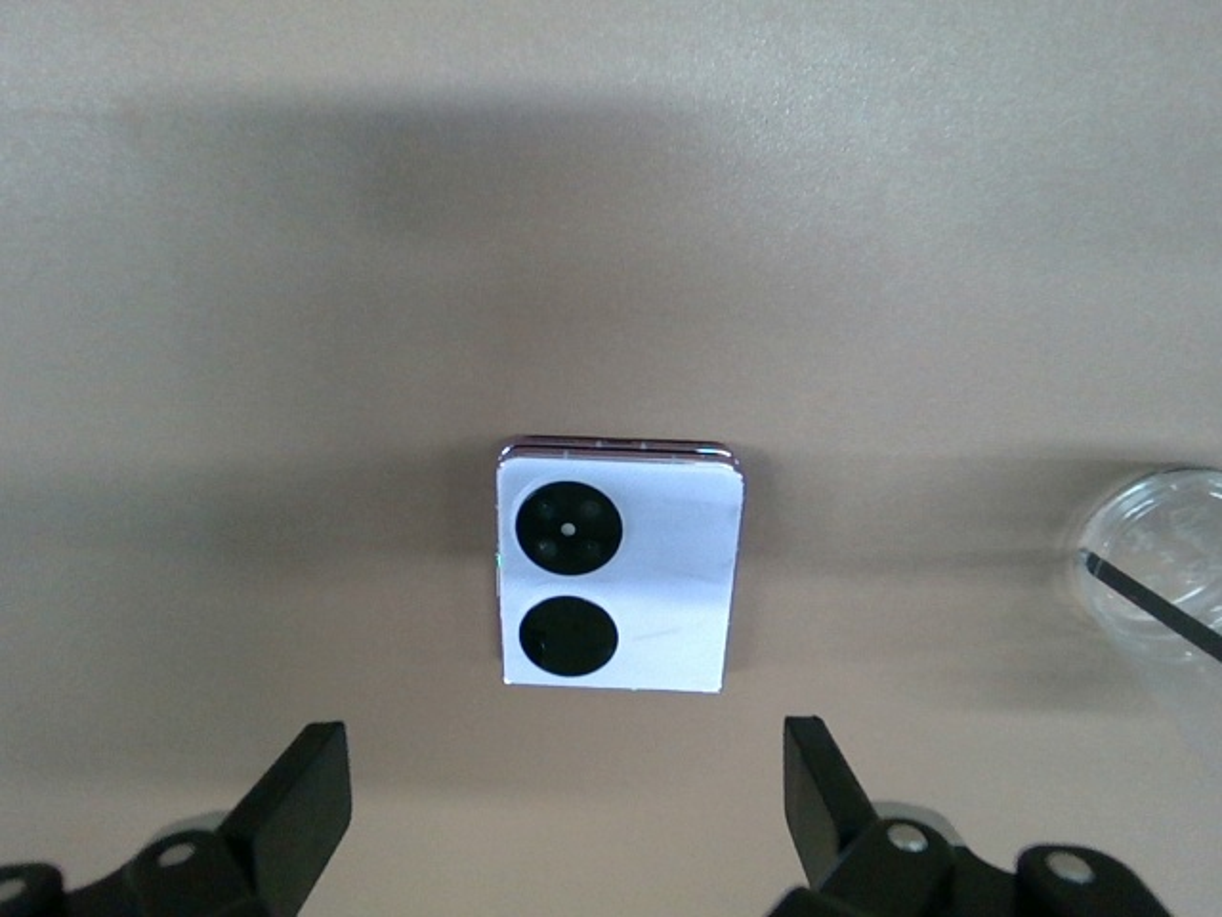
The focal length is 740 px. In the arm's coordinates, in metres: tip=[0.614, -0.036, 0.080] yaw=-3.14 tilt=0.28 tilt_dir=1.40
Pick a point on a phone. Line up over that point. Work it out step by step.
Phone: at (617, 530)
Going straight down, the gripper lands at: (590, 561)
Gap right in the image ≈ 0.009 m
Gap up in the image ≈ 0.011 m
Image right, in the arm's axes = (cos(yaw), sin(yaw)) = (cos(-3.14), sin(-3.14)) = (-1.000, -0.002)
Image up, in the arm's axes = (-sin(yaw), cos(yaw)) = (0.002, -1.000)
Move = gap right × image right + gap up × image up = 0.009 × (-1.000, -0.002) + 0.011 × (0.002, -1.000) = (-0.009, -0.011) m
Goal = tip + move = (0.614, -0.036) + (-0.009, -0.011) = (0.605, -0.047) m
Distance to move = √((-0.009)² + (-0.011)²) = 0.014 m
Lined up before moving (within 0.02 m)? 0.014 < 0.02, so yes
